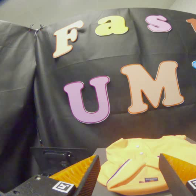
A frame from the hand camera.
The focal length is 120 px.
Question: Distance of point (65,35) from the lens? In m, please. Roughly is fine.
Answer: The range from the camera to point (65,35) is 0.78 m.

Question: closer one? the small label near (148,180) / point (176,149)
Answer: Of the small label near (148,180) and point (176,149), the shallower in depth is the small label near (148,180).

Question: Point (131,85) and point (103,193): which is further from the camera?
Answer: Depth comparison of point (131,85) and point (103,193): the farther is point (131,85).

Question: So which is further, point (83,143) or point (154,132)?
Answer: Of point (83,143) and point (154,132), the one with the larger depth is point (83,143).

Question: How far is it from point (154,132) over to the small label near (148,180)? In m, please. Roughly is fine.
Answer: The distance of point (154,132) from the small label near (148,180) is about 0.52 m.

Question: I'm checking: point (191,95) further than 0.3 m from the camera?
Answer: Yes.

